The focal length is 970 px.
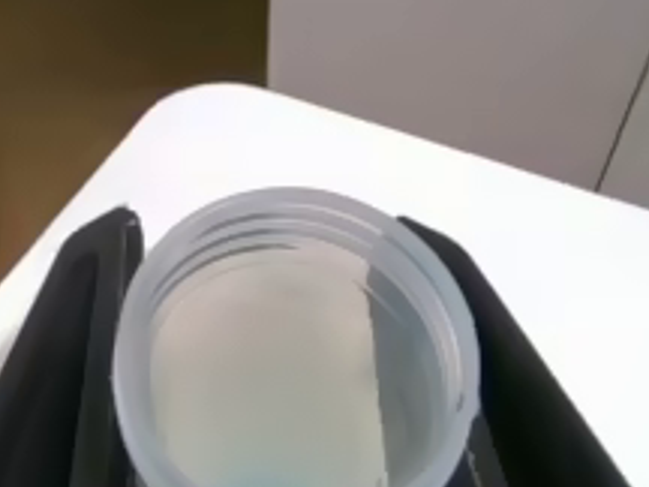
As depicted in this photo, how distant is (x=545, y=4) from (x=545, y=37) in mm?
39

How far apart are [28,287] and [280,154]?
0.301 ft

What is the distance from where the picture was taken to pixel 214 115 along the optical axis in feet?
1.055

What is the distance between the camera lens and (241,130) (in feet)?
1.043

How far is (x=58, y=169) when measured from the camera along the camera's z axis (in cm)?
138.7

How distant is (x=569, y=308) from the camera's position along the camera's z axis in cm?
27.4

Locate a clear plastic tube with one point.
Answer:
(292, 401)

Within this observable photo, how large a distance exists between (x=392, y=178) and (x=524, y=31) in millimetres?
797

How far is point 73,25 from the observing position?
1613 millimetres

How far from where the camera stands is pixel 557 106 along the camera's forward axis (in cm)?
112.8

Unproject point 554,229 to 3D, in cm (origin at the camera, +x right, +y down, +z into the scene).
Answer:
(6.4, -0.3, 29.3)

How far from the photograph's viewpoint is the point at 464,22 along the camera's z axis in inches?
41.40

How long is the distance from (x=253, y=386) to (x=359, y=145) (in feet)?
0.715

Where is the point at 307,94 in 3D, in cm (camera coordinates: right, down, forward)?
(-2.3, -16.9, 112.9)

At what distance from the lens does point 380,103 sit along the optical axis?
1135mm
